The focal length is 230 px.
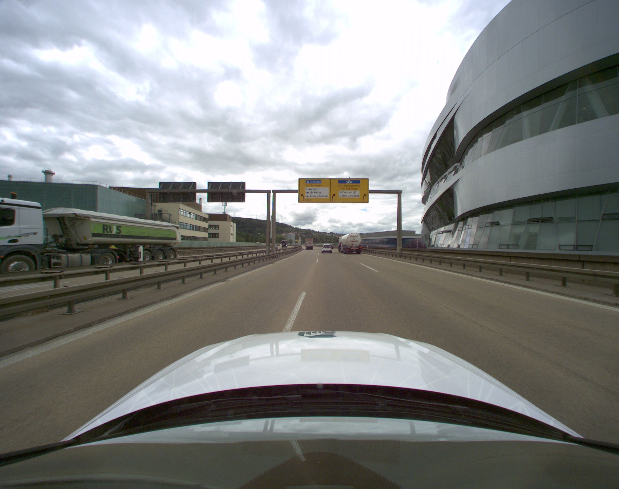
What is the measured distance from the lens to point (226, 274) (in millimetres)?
11869

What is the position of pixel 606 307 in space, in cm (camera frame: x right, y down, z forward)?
(655, 143, 519)

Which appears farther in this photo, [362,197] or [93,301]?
[362,197]

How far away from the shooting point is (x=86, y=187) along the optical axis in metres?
50.2

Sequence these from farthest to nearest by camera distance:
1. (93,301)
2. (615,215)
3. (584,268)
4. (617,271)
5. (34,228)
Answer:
(615,215) > (34,228) > (584,268) > (617,271) > (93,301)

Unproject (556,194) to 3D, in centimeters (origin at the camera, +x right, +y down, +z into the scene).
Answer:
(3103, -611, 2961)

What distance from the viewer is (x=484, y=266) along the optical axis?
12.6 meters

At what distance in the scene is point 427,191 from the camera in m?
79.8

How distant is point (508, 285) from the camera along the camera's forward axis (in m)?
8.12

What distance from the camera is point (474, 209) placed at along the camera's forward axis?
132ft

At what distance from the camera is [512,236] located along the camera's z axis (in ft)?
110

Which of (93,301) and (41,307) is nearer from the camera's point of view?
(41,307)

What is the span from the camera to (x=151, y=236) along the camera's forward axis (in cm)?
1658

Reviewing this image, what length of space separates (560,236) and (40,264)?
46.7m

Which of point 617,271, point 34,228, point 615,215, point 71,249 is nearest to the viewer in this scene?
point 617,271

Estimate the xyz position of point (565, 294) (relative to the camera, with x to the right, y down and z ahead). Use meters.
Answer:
(7.07, 1.43, 6.51)

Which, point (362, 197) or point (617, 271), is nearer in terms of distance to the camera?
point (617, 271)

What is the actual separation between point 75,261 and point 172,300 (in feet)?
30.4

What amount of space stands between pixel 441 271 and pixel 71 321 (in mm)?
14056

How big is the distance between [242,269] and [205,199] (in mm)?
16767

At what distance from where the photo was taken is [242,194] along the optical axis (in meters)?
27.6

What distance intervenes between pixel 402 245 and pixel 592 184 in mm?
23074

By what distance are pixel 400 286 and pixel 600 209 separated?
36.0 meters
